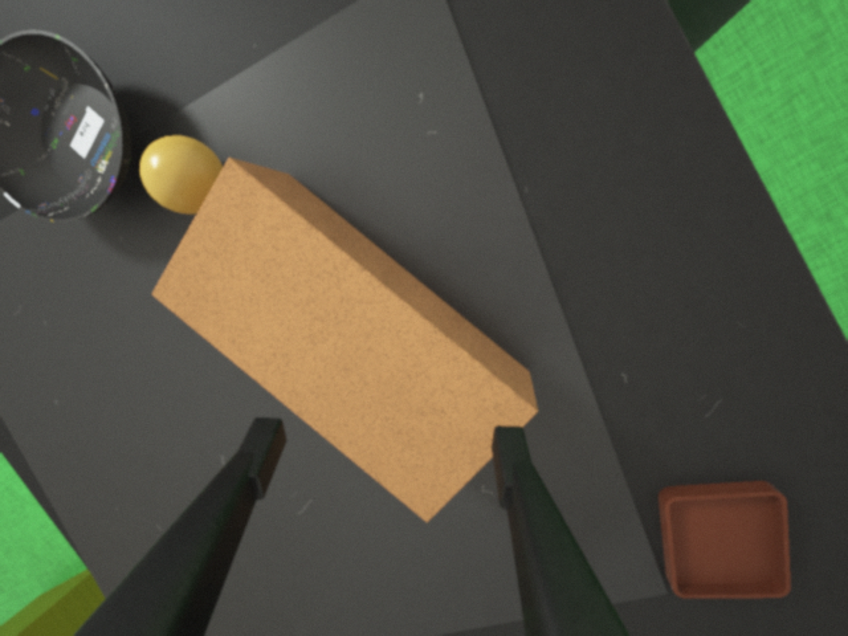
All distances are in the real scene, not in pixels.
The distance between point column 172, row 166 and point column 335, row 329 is 12.6 centimeters.
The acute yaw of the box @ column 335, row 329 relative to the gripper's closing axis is 37°.
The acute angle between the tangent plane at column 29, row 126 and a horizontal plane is 40°.
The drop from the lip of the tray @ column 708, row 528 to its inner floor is 0.8 centimeters.
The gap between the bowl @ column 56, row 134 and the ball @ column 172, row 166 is 1.3 centimeters.
